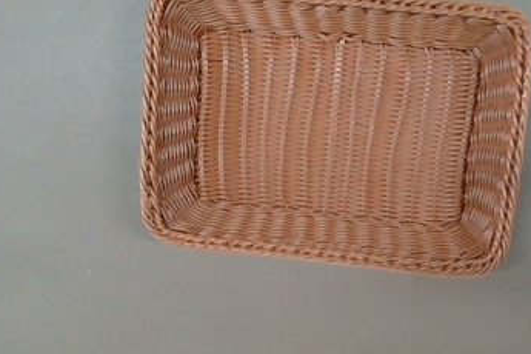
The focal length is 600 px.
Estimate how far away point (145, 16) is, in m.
0.585
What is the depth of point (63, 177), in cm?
61.4
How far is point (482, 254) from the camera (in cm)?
54.9
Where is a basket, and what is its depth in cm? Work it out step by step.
Position in the image: (333, 125)
Edge pixels: (143, 106), (522, 143)
Apparent size = √((522 - 143)² + (143 - 106)²) = 381 px
True size ≈ 34.0 cm
Depth = focal length · true size / apparent size = 600 · 34.0 / 381 = 53.5 cm
